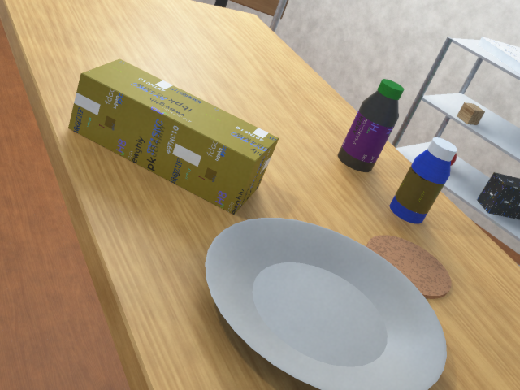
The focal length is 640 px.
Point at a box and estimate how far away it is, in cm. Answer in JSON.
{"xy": [172, 133], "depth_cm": 62.2}
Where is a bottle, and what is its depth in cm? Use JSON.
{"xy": [371, 127], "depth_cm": 79.9}
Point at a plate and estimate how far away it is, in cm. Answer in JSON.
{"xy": [324, 307], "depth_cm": 55.5}
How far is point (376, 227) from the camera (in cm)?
71.9
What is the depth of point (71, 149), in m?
0.63
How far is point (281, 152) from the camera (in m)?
0.79
